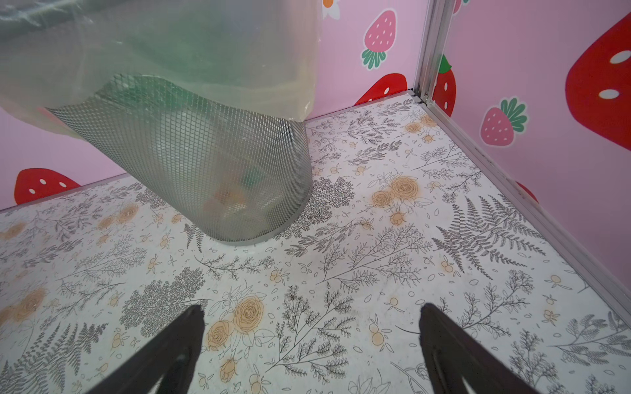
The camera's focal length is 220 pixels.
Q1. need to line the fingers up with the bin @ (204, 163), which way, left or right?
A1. left

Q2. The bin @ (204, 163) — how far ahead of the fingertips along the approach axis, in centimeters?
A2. 13.1

